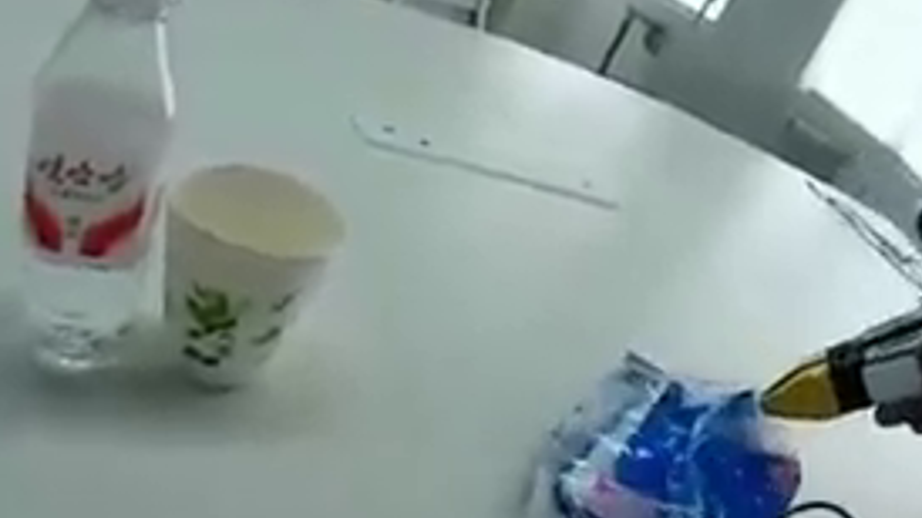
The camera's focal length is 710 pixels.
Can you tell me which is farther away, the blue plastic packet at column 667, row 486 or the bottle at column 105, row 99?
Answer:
The blue plastic packet is the farther one.
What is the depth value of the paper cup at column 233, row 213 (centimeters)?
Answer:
About 30 centimeters from the camera.
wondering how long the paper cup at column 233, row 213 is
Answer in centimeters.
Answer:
around 9 centimeters
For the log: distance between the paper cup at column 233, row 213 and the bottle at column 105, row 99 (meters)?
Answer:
Just about 0.10 meters.
